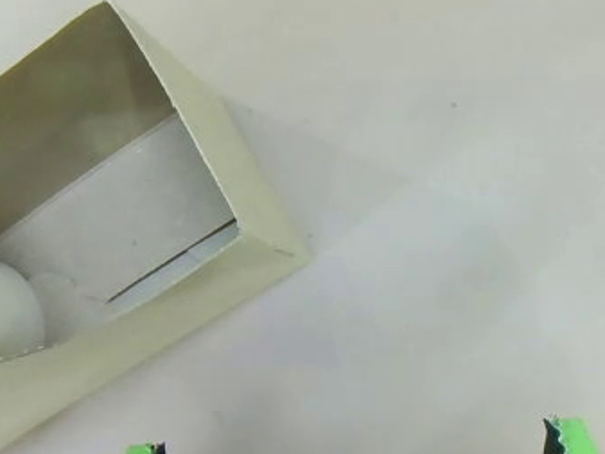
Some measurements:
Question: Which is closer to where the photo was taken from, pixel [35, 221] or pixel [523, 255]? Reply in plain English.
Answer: In the depth comparison of pixel [35, 221] and pixel [523, 255], the closer one is pixel [523, 255].

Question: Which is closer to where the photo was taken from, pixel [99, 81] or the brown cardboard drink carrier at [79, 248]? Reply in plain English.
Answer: In the depth comparison of pixel [99, 81] and the brown cardboard drink carrier at [79, 248], the closer one is pixel [99, 81].

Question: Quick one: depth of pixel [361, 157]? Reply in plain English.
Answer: The camera sees pixel [361, 157] at a depth of 24.7 cm.

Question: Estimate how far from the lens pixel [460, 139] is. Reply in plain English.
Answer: The z-distance from the camera to pixel [460, 139] is 24.0 cm.

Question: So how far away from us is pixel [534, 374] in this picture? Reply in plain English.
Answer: Pixel [534, 374] appears at a camera distance of 22.1 cm.

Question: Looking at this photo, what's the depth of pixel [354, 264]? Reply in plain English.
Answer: Along the camera's viewing axis, pixel [354, 264] is 24.1 cm out.

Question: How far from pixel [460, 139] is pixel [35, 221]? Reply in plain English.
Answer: The Euclidean distance from pixel [35, 221] to pixel [460, 139] measures 18.3 cm.

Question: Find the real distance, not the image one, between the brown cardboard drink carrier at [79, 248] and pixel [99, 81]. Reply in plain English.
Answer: Between the brown cardboard drink carrier at [79, 248] and pixel [99, 81], the distance is 8.5 cm.

